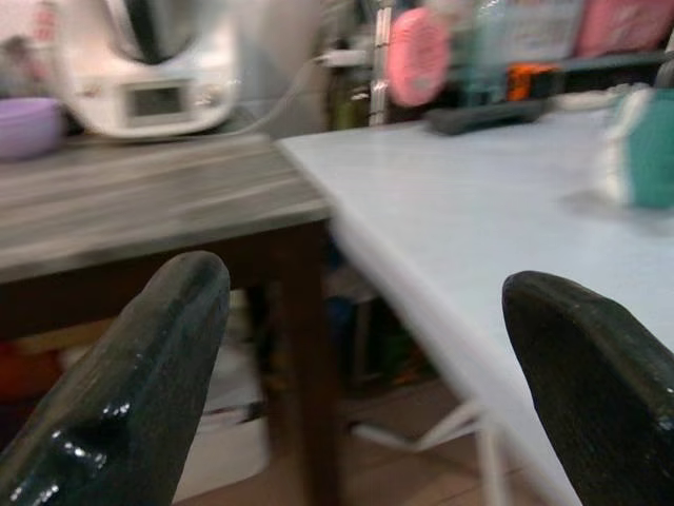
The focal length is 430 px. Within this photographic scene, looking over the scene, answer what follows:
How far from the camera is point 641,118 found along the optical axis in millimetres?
326

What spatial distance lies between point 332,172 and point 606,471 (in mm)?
491

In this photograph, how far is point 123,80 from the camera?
73.0 cm

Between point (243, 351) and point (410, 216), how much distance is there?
632 millimetres

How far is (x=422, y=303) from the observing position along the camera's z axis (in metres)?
0.27

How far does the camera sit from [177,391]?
0.227ft

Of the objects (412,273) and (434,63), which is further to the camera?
(434,63)

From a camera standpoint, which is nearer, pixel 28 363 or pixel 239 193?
pixel 239 193

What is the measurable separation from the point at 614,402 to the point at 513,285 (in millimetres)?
36

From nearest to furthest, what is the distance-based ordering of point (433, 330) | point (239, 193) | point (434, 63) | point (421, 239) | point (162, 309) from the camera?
point (162, 309)
point (433, 330)
point (421, 239)
point (239, 193)
point (434, 63)

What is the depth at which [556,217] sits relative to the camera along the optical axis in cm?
36.7

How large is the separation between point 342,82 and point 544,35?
0.39 meters

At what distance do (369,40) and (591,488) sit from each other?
830mm

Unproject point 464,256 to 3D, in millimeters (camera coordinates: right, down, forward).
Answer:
(92, 4, 316)

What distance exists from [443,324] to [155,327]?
0.679ft

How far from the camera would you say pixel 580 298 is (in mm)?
79

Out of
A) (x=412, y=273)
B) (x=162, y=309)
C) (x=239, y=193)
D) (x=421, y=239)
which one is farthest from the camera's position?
(x=239, y=193)

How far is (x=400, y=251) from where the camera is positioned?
0.33 metres

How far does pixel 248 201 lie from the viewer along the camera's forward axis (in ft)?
1.50

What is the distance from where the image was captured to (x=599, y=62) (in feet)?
2.79

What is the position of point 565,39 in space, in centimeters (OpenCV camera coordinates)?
(42.8, -40.5, 80.9)

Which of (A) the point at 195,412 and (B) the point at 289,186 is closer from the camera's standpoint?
(A) the point at 195,412

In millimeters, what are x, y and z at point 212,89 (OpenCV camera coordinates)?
(-225, -284, 742)
